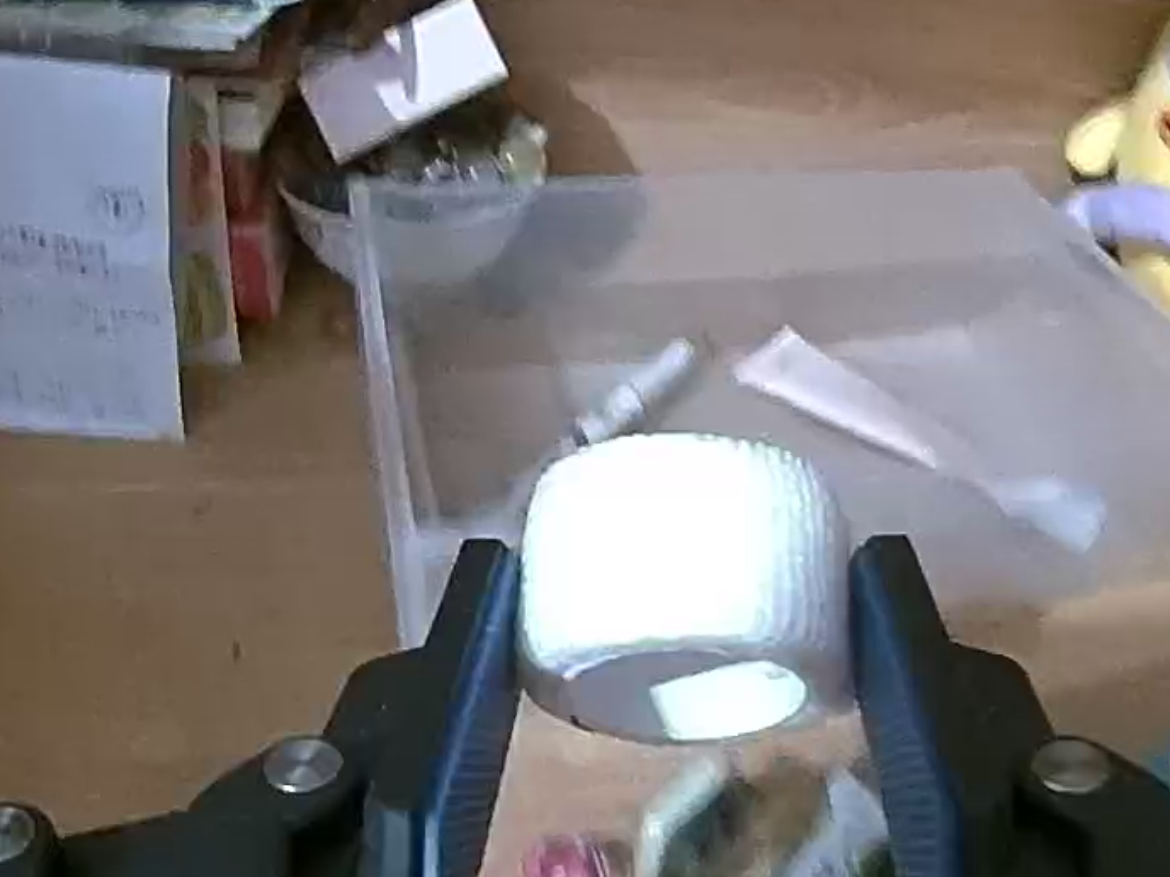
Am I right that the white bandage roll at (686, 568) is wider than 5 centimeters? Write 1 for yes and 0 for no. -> 0
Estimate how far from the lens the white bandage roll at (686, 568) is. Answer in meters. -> 0.104
